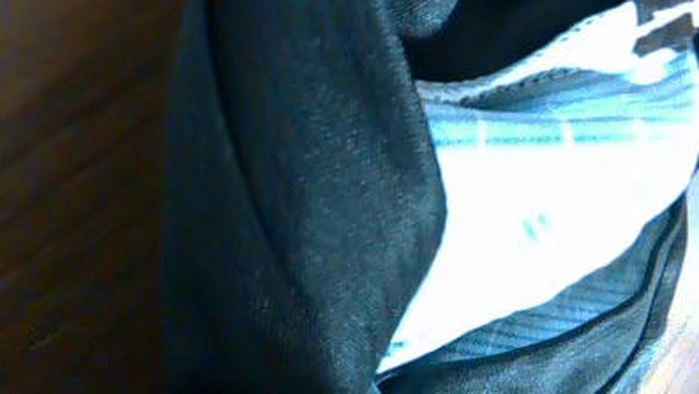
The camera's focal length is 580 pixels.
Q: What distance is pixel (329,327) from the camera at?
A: 6.5 centimeters
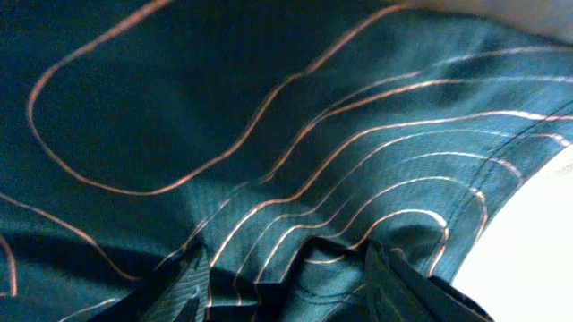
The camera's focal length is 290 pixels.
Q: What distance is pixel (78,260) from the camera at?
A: 8.4 centimeters
